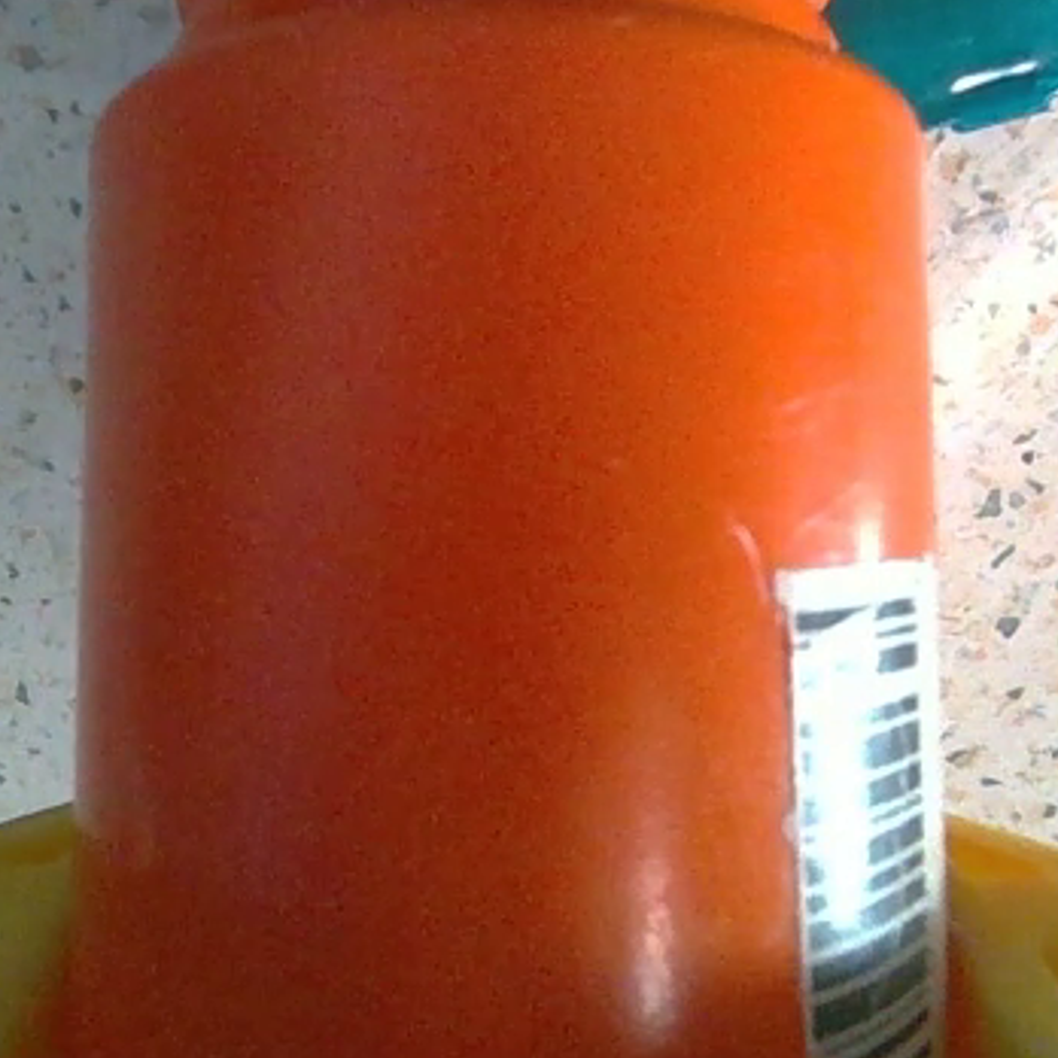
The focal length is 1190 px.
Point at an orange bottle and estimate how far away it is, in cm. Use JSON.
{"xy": [506, 776], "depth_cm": 5.3}
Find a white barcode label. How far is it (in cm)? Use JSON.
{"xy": [858, 618], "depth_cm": 5.8}
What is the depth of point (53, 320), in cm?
13.7
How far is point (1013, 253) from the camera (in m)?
0.13
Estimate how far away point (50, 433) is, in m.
0.14
